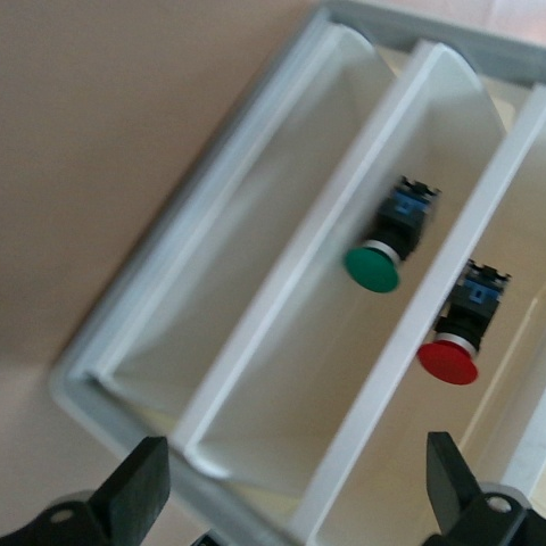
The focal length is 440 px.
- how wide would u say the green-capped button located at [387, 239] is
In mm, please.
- 32 millimetres.
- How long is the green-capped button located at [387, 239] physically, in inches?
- 3.1 inches.
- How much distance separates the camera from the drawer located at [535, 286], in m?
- 0.427 metres.
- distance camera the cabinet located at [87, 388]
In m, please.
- 0.231 metres.
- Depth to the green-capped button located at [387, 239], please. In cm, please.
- 27.6 centimetres.
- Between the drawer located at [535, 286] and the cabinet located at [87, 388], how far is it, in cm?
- 38.6 centimetres.
